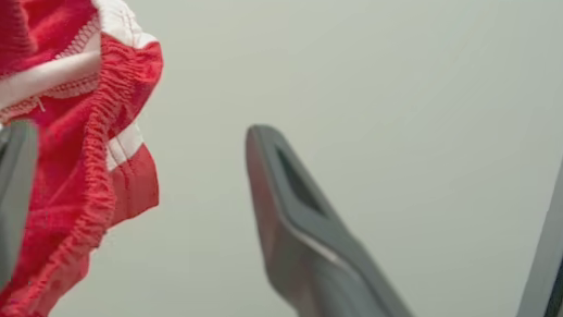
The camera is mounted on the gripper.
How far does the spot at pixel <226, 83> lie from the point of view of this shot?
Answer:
0.670 metres
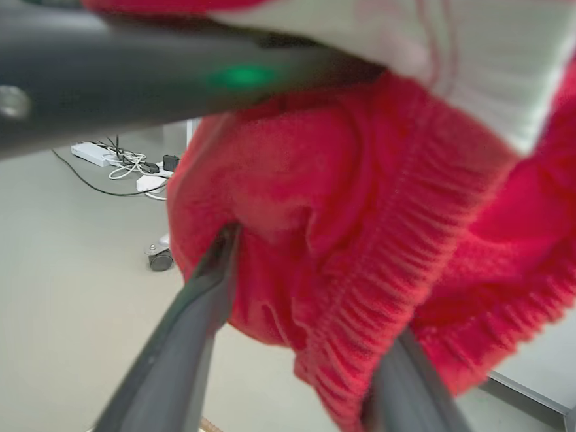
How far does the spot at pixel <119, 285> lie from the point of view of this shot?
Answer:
0.755 metres
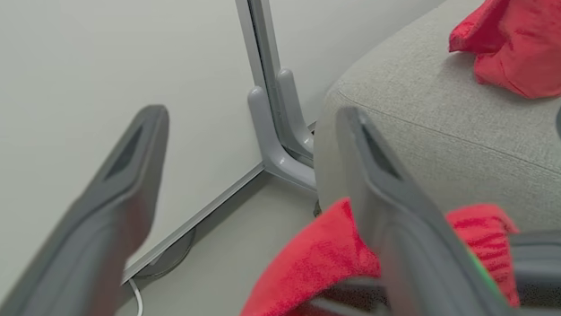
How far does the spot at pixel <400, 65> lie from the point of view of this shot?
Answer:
0.546 metres
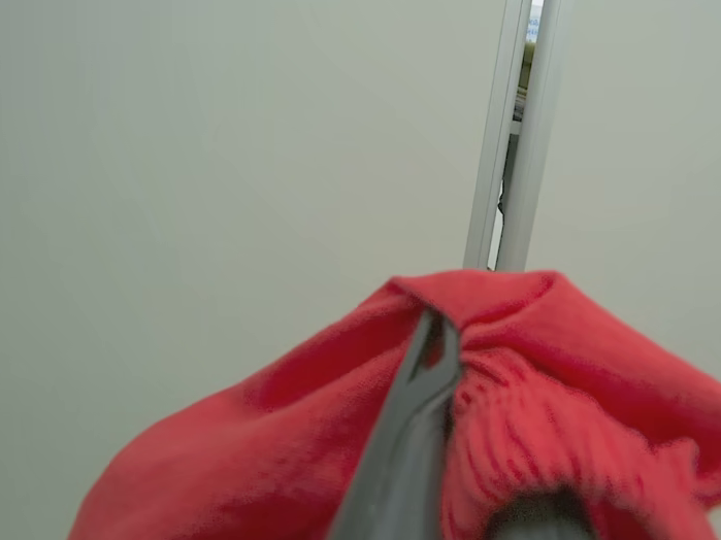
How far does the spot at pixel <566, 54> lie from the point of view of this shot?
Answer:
0.547 metres
